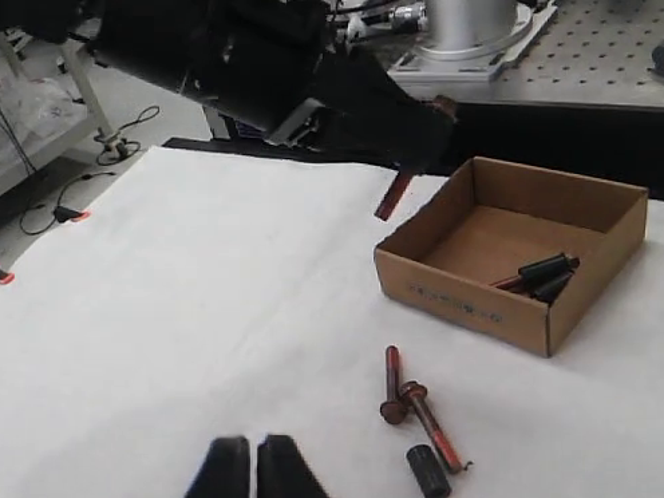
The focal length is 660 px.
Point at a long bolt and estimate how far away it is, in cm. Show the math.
Location: (414, 391)
Edges: (407, 382), (462, 469)
Apparent span = √((462 − 407)² + (469 − 382)²) = 103 px
Real span ≈ 7.4 cm
Distance from the camera = focal length × real span / apparent span = 660 × 7.4 / 103 = 47.4 cm
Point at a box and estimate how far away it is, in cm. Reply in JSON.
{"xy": [500, 217], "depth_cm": 59.4}
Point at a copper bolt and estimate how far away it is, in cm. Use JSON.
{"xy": [392, 408], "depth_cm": 46.3}
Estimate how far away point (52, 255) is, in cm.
80.6
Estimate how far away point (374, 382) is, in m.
0.502
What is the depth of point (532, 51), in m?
0.682
